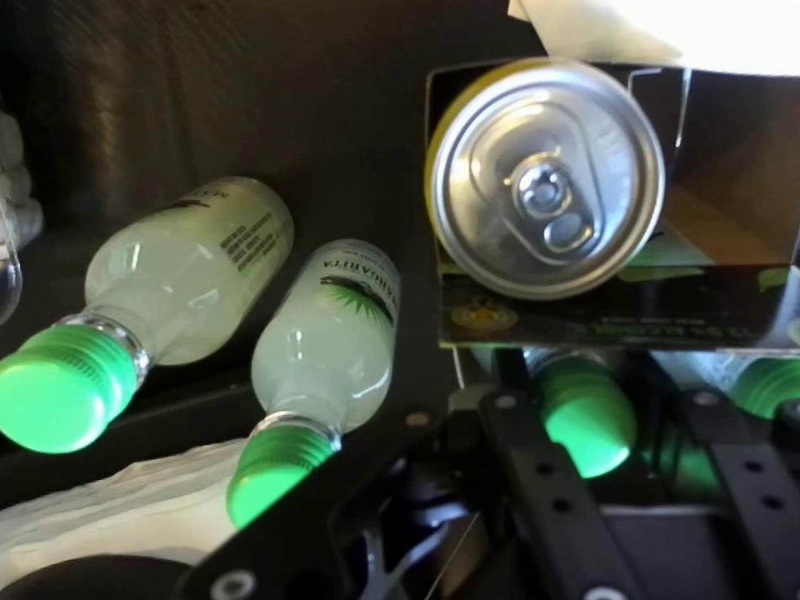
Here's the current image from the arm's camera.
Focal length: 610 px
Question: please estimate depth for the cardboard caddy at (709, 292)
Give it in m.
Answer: It's about 0.175 m away.

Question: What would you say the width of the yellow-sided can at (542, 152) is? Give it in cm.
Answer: I'd put it at 5.7 cm.

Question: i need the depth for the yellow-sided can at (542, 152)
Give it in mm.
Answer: The depth is 146 mm.

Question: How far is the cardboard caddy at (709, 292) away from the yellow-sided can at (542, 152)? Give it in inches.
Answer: It comes to 2.7 in.

